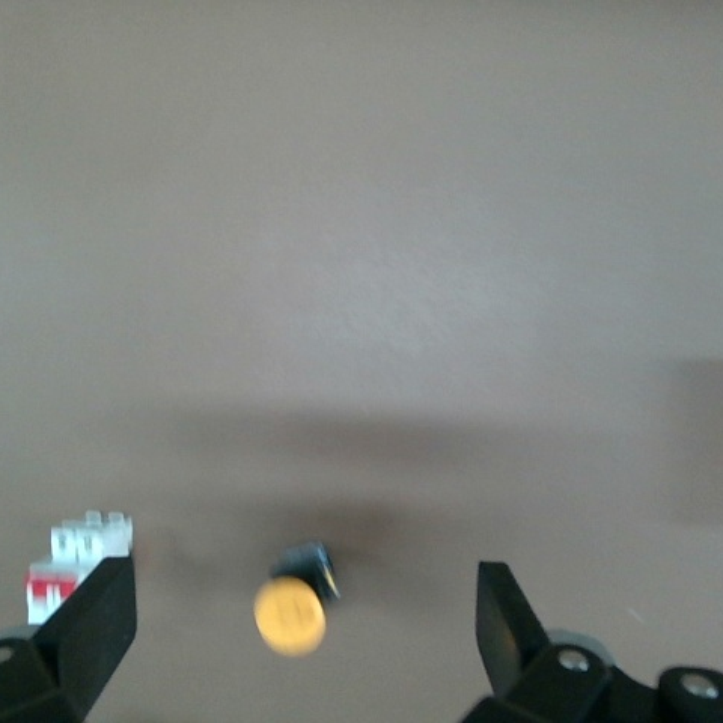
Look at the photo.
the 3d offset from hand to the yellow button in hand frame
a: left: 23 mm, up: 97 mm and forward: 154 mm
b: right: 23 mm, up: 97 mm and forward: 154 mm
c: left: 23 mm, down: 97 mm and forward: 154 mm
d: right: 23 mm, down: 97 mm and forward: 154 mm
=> c
